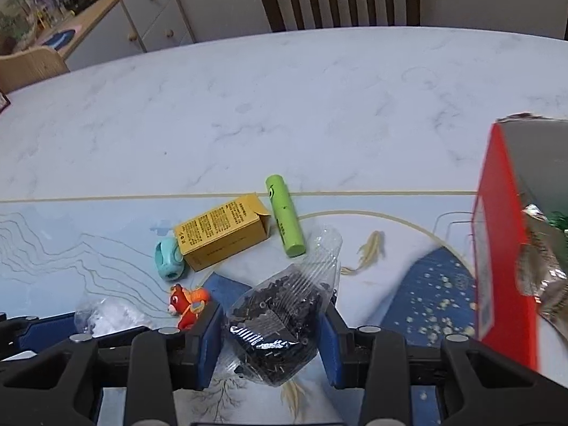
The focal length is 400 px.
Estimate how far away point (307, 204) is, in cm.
36.0
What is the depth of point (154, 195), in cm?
41.5
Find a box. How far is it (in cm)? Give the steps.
Location: (235, 225)
Endpoints: (181, 251), (267, 211)
Size in pixels = √((267 − 181)² + (251 − 211)²) = 95 px
Actual size ≈ 7.9 cm
Distance from the camera = focal length × actual size / size in pixels = 400 × 7.9 / 95 = 33.3 cm
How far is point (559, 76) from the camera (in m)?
0.38
